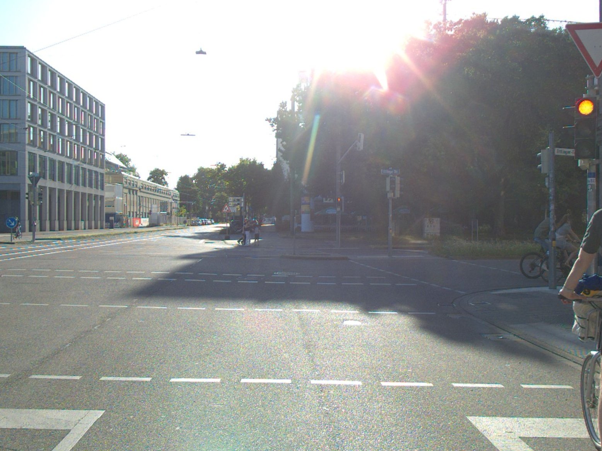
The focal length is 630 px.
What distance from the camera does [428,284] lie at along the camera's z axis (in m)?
16.3

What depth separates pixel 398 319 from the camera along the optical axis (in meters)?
10.5

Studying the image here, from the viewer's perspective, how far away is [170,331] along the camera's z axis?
8.91 metres

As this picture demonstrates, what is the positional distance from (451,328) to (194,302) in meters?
4.98

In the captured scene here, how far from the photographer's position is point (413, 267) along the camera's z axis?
20.7m

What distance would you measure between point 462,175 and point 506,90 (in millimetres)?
6470

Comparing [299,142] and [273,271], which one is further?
[299,142]

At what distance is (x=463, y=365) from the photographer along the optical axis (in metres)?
7.16

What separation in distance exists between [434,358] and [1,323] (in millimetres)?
6155

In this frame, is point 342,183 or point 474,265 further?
point 342,183

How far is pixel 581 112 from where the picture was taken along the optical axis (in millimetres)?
8566

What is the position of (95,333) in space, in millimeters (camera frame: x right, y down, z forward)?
(-2834, 1414, 8560)

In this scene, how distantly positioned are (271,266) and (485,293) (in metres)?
8.46

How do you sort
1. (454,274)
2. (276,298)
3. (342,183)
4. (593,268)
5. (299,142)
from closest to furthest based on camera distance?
(593,268)
(276,298)
(454,274)
(342,183)
(299,142)

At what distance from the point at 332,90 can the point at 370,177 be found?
795 centimetres

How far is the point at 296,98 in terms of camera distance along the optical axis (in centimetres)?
5176

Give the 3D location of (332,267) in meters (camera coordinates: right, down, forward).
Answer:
(1.07, 1.34, 21.11)

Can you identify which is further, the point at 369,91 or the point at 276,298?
the point at 369,91

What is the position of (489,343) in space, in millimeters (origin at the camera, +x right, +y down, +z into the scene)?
(2569, 1535, 8573)

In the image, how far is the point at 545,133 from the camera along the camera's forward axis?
4111 centimetres

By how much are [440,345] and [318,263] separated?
1401cm

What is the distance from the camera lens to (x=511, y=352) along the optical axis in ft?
26.1

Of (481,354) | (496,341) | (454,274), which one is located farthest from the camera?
(454,274)
